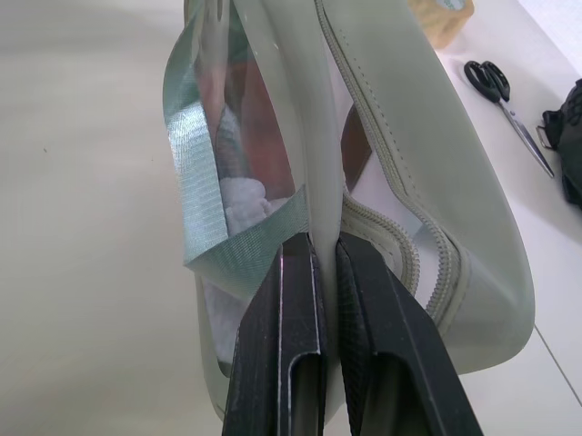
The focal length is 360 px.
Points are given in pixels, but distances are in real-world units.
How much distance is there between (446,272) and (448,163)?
0.04 meters

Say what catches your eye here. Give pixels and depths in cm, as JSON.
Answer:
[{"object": "zipper teeth", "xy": [408, 253], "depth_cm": 9.2}]

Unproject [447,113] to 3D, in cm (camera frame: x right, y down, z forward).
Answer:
(5.5, -3.6, 12.3)

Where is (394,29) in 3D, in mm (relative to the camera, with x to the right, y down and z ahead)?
(40, -69, 131)

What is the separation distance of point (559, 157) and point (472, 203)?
1.315 feet

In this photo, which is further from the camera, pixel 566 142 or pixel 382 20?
pixel 566 142

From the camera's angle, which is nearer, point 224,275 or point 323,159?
point 323,159

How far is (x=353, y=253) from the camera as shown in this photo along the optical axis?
78 mm

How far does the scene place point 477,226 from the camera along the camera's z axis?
0.358 feet

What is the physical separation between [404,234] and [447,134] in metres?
0.05

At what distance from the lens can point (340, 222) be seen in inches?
3.55

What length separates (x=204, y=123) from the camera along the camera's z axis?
0.18 metres

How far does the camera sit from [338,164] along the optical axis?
9.5cm

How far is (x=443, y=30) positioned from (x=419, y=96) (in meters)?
0.42

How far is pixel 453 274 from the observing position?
92mm

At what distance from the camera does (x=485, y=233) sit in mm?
108

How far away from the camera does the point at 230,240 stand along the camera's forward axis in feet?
0.41
